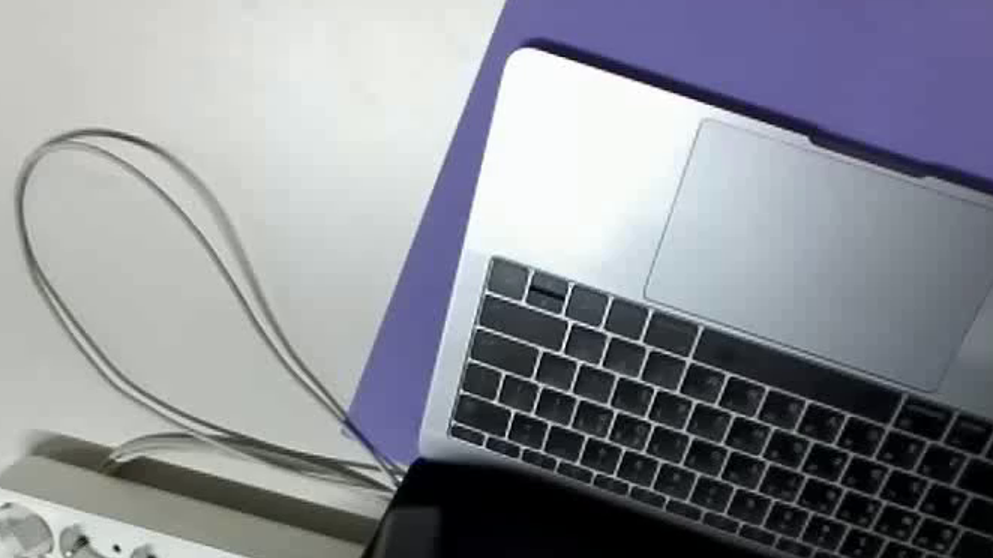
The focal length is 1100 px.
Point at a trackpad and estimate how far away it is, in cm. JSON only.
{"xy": [839, 261], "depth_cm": 46.9}
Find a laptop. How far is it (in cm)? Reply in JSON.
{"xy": [819, 351], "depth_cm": 48.9}
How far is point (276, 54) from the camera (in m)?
0.48
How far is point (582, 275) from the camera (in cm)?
49.6
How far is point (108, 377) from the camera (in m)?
0.59
